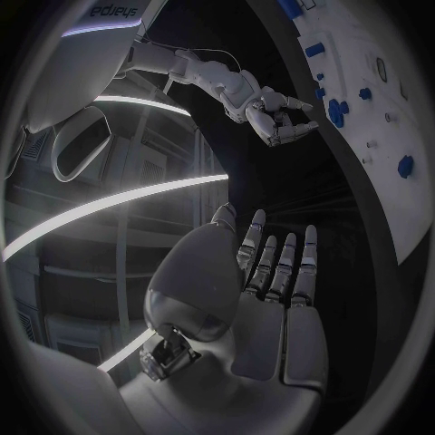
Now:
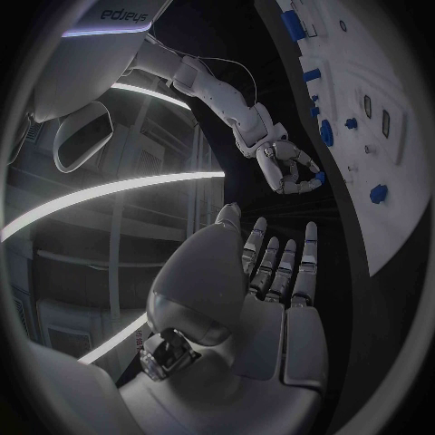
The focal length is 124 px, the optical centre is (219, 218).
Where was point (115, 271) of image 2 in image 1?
[123, 282]
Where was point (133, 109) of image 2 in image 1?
[133, 120]
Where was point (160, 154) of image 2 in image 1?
[163, 163]
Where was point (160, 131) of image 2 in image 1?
[161, 140]
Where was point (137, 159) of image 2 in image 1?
[139, 169]
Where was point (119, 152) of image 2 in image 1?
[121, 164]
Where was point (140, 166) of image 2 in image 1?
[143, 176]
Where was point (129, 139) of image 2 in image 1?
[130, 150]
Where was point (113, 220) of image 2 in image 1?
[119, 232]
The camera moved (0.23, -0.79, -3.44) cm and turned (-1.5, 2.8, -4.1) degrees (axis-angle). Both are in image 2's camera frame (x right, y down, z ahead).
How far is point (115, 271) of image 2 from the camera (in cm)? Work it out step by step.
Same point in image 1: (123, 282)
Lens distortion: too large to triangulate
Depth: about 138.7 cm
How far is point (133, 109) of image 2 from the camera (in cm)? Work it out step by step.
Same point in image 1: (133, 120)
Lens distortion: too large to triangulate
Depth: about 199.2 cm
